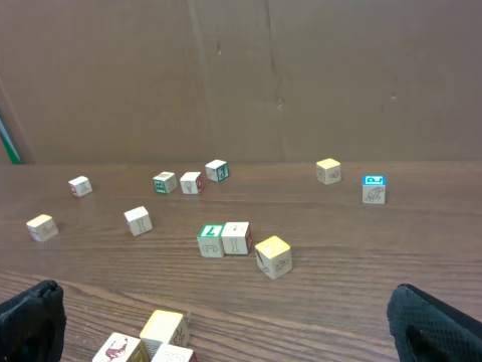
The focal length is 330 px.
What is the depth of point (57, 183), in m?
0.749
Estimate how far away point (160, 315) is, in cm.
29.8
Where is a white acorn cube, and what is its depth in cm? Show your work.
Location: (271, 249)
Opposite edges: (266, 239), (282, 275)
Span in the image = sqrt((282 - 266)^2 + (275 - 239)^2) = 39 px
Actual span ≈ 4.2 cm
Depth = focal length * actual span / span in the image = 330 * 4.2 / 39 = 35.5 cm
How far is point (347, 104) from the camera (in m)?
0.557
